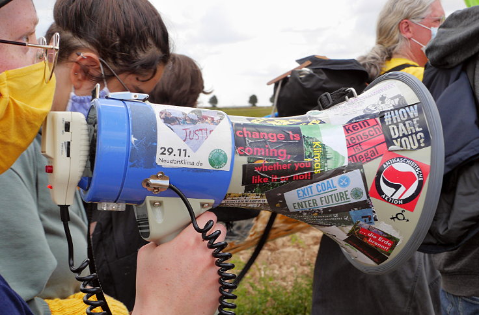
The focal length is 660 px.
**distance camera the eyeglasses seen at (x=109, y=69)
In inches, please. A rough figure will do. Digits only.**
49

